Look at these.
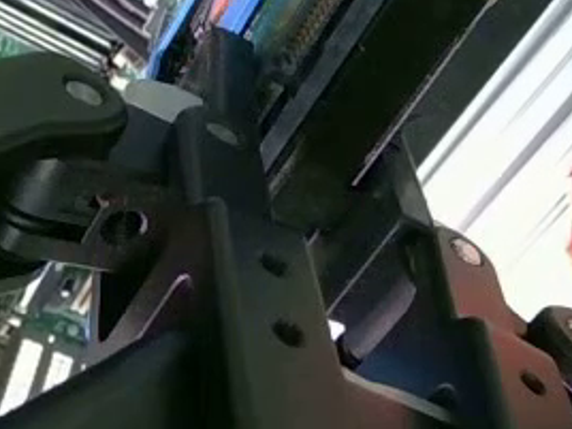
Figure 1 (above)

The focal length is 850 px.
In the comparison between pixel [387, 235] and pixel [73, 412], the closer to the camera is pixel [73, 412].
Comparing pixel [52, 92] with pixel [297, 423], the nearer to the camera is pixel [297, 423].
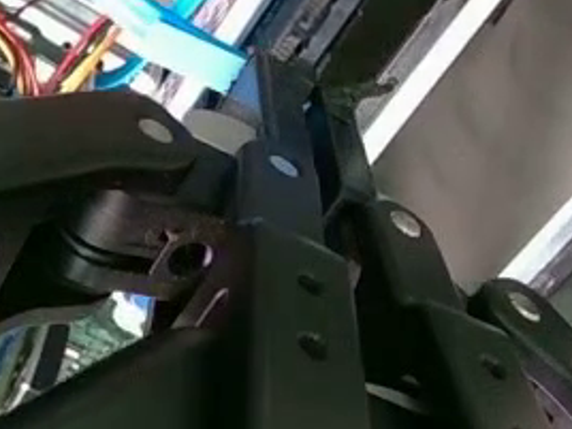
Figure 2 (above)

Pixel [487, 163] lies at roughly twenty-seven centimetres from the camera.
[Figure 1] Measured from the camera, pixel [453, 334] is eleven centimetres away.
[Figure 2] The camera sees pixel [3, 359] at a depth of thirty-seven centimetres.
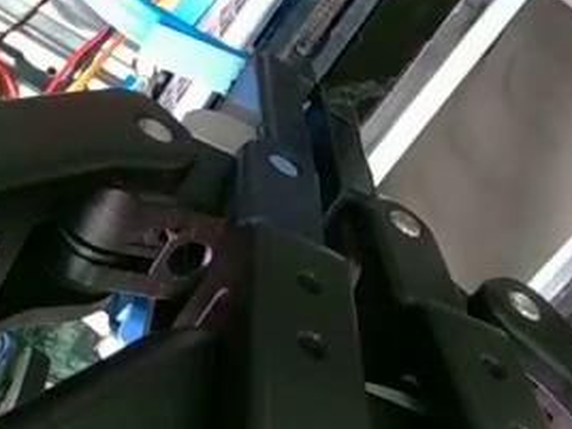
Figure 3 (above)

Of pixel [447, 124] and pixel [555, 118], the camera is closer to pixel [555, 118].
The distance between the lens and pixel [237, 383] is eight centimetres.
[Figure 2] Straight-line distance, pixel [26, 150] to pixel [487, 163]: twenty centimetres.
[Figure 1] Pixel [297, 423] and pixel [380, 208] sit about seven centimetres from each other.
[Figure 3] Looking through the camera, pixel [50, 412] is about seven centimetres away.
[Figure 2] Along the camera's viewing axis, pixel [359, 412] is eight centimetres out.
